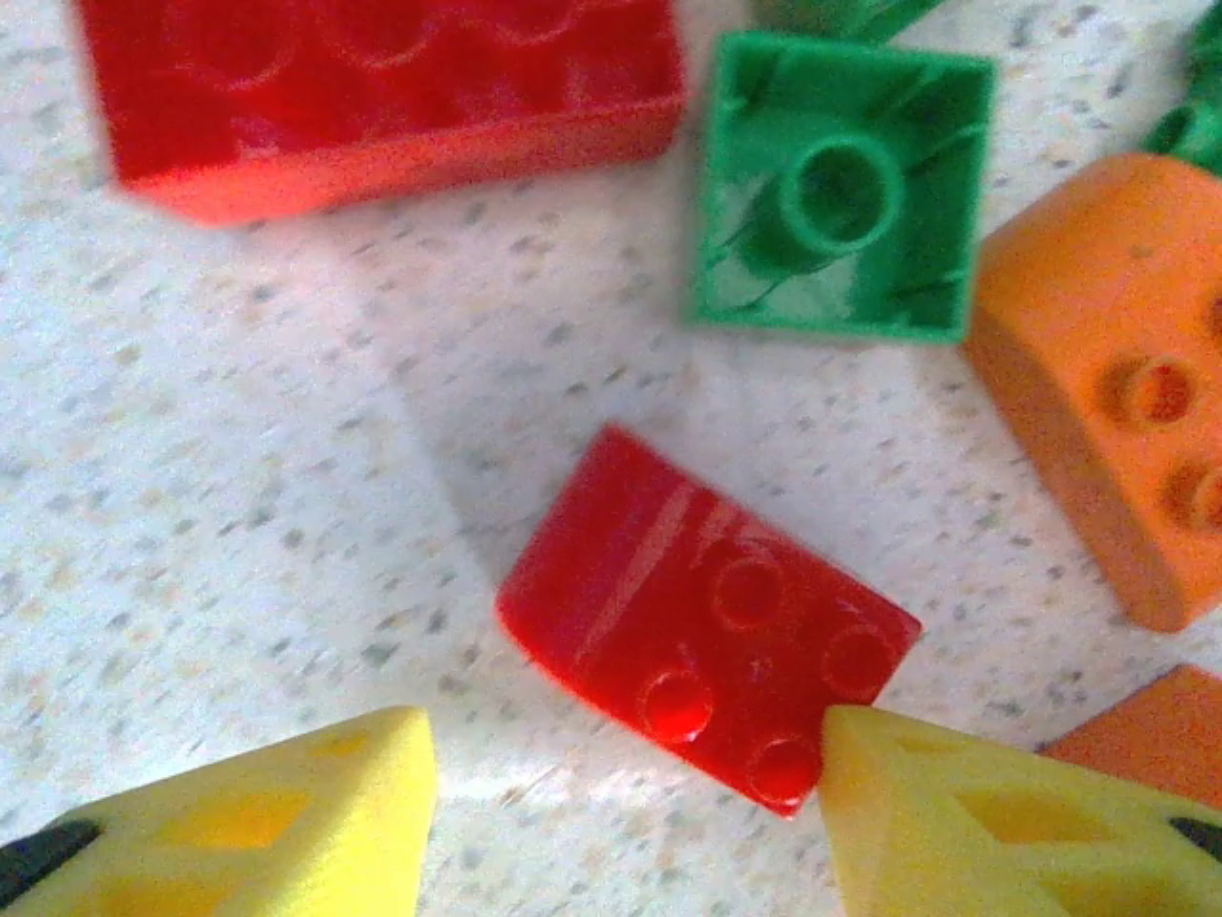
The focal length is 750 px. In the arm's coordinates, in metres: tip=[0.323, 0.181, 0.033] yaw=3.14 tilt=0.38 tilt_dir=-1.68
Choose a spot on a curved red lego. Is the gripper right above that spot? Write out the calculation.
Curved red lego: pixel (707, 612)
Going straight down, the gripper lands at: (624, 740)
Error right in the image ≈ 0.011 m
Error up in the image ≈ 0.016 m
Image right, in the arm's axes = (cos(yaw), sin(yaw)) = (cos(3.14), sin(3.14)) = (-1.000, 0.002)
Image up, in the arm's axes = (-sin(yaw), cos(yaw)) = (-0.002, -1.000)
Move = error right · image right + error up · image up = 0.011 · (-1.000, 0.002) + 0.016 · (-0.002, -1.000) = (-0.011, -0.016) m
Target = tip + move = (0.323, 0.181) + (-0.011, -0.016) = (0.312, 0.165) m
Length of the move = √((-0.011)² + (-0.016)²) = 0.019 m
Lined up (within 0.02 m)? 0.019 < 0.02, so yes
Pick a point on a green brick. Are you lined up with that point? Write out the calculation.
Green brick: pixel (841, 191)
Going straight down, the gripper lands at: (624, 740)
Error right in the image ≈ 0.028 m
Error up in the image ≈ 0.067 m
Image right, in the arm's axes = (cos(yaw), sin(yaw)) = (cos(3.14), sin(3.14)) = (-1.000, 0.002)
Image up, in the arm's axes = (-sin(yaw), cos(yaw)) = (-0.002, -1.000)
Move = error right · image right + error up · image up = 0.028 · (-1.000, 0.002) + 0.067 · (-0.002, -1.000) = (-0.028, -0.067) m
Target = tip + move = (0.323, 0.181) + (-0.028, -0.067) = (0.295, 0.114) m
Length of the move = √((-0.028)² + (-0.067)²) = 0.073 m
Lined up (within 0.02 m)? 0.073 ≥ 0.02, so no
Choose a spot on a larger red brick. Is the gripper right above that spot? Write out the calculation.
Larger red brick: pixel (384, 86)
Going straight down, the gripper lands at: (624, 740)
Error right in the image ≈ -0.025 m
Error up in the image ≈ 0.077 m
Image right, in the arm's axes = (cos(yaw), sin(yaw)) = (cos(3.14), sin(3.14)) = (-1.000, 0.002)
Image up, in the arm's axes = (-sin(yaw), cos(yaw)) = (-0.002, -1.000)
Move = error right · image right + error up · image up = -0.025 · (-1.000, 0.002) + 0.077 · (-0.002, -1.000) = (0.025, -0.077) m
Target = tip + move = (0.323, 0.181) + (0.025, -0.077) = (0.348, 0.104) m
Length of the move = √(0.025² + (-0.077)²) = 0.081 m
Lined up (within 0.02 m)? 0.081 ≥ 0.02, so no
